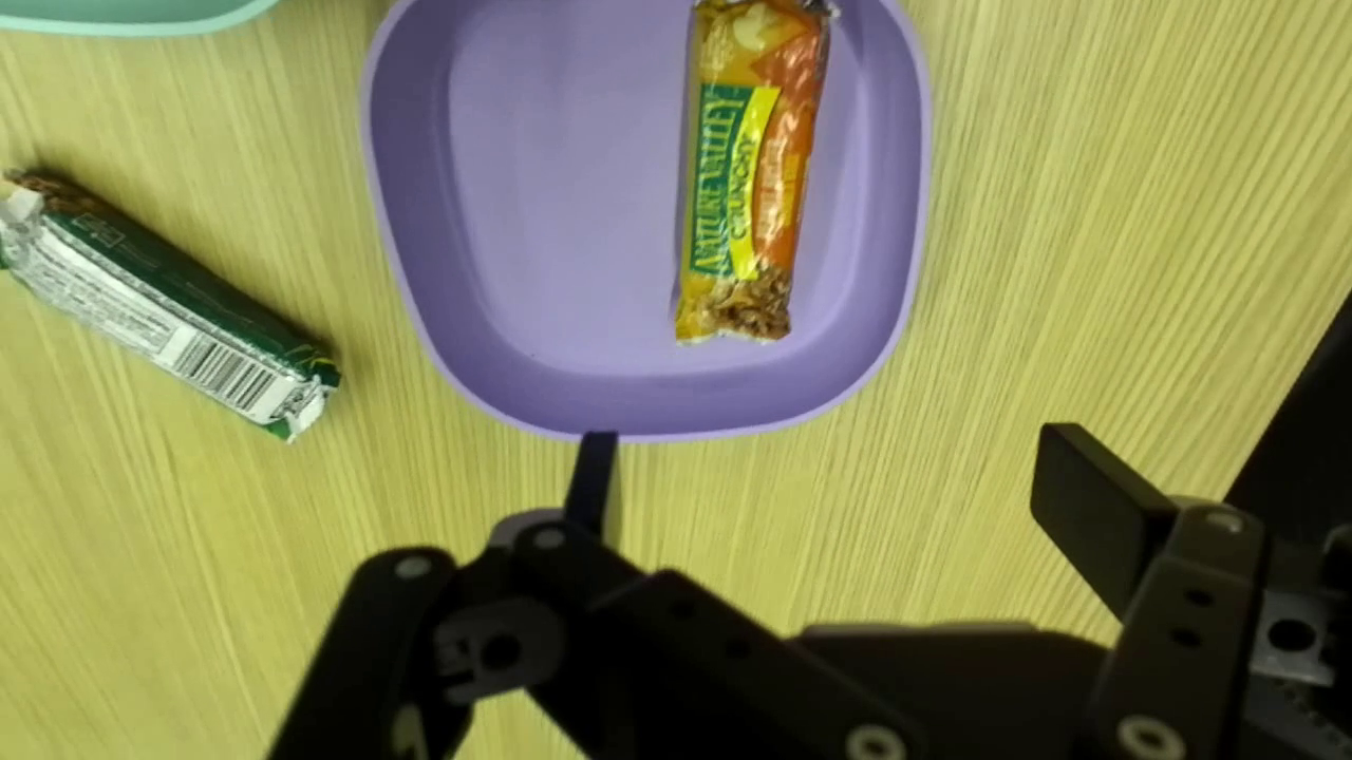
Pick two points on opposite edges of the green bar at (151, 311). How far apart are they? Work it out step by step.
True size: about 4.2 cm
Endpoints: (128, 348), (187, 254)
Size in the image = sqrt((187 - 128)^2 + (348 - 254)^2) = 111 px
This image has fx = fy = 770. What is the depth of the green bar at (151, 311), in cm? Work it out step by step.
Distance = focal length * true size / size in the image = 770 * 4.2 / 111 = 29.1 cm
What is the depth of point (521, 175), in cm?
29.0
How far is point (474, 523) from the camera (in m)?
0.397
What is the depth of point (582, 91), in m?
0.273
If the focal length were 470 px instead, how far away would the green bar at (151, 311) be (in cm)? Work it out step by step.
Distance = focal length * true size / size in the image = 470 * 4.2 / 111 = 17.8 cm
